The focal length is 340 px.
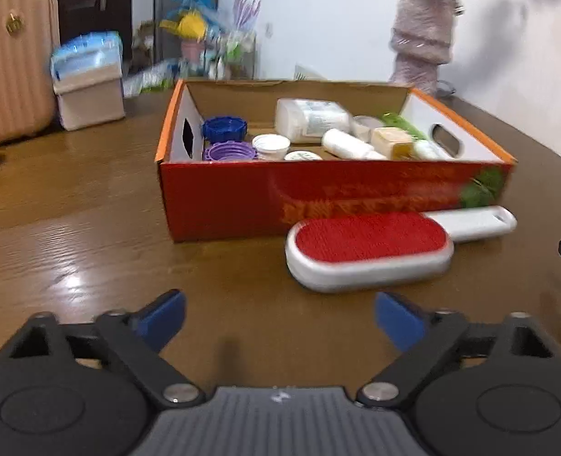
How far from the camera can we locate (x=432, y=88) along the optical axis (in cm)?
62.2

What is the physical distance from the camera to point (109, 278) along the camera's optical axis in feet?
0.73

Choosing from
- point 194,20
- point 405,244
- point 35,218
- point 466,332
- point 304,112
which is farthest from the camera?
point 194,20

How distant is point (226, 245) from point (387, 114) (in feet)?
1.07

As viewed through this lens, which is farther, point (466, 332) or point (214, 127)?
point (214, 127)

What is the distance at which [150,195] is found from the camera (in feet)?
1.00

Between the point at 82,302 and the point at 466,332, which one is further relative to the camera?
the point at 82,302

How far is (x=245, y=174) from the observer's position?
0.743ft

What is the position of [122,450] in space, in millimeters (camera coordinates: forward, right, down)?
(42, -26, 36)

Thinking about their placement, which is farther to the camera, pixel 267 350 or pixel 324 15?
pixel 324 15

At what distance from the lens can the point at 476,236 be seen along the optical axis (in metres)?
0.27

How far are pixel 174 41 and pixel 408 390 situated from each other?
3082 mm

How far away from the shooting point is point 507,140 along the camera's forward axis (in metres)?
0.53

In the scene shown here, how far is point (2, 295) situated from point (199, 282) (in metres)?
0.16

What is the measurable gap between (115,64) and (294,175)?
335mm

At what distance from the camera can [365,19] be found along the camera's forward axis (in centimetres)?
100.1

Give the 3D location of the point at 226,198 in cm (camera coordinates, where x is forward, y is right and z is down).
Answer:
(23.6, -3.7, -2.0)

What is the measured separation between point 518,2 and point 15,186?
3.151ft

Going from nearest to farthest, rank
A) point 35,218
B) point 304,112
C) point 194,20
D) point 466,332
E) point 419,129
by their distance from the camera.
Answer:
point 466,332 → point 35,218 → point 304,112 → point 419,129 → point 194,20

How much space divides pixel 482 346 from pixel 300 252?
149mm

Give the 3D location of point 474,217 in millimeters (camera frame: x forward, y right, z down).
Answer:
(277, 177, -8)

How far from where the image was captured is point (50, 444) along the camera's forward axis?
0.127 ft

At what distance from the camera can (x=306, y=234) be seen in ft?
0.77
